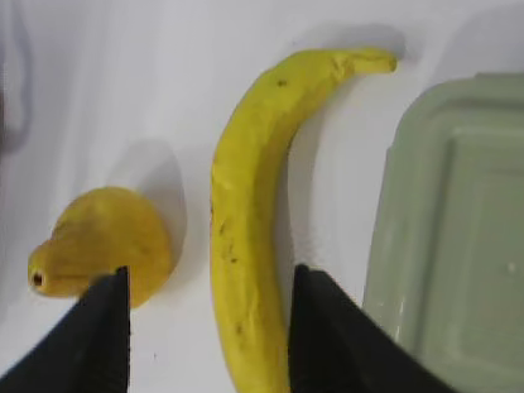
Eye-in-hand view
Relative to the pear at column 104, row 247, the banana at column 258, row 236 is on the right in the image.
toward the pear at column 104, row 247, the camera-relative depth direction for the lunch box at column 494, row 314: farther
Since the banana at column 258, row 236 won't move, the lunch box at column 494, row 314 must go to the left in the image to meet it.
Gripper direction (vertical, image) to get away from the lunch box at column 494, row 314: up.
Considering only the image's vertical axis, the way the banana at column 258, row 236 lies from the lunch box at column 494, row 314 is up.
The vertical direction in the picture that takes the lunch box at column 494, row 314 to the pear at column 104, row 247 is up.
